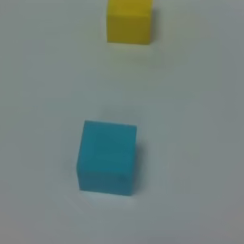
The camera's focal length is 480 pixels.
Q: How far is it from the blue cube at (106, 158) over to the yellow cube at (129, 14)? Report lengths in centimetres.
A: 14.5 cm
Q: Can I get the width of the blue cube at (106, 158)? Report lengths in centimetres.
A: 4.0 cm
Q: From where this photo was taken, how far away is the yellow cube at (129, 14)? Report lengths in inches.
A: 16.9 in
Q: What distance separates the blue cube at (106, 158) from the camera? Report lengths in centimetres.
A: 34.1 cm
